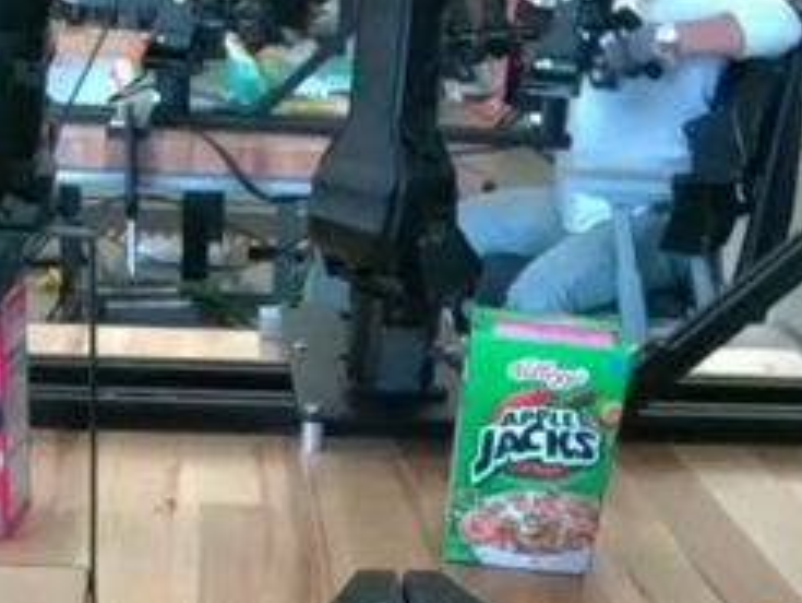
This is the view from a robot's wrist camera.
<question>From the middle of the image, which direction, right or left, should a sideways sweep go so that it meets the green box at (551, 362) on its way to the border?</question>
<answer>right</answer>
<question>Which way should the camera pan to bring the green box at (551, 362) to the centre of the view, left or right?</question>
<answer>right</answer>
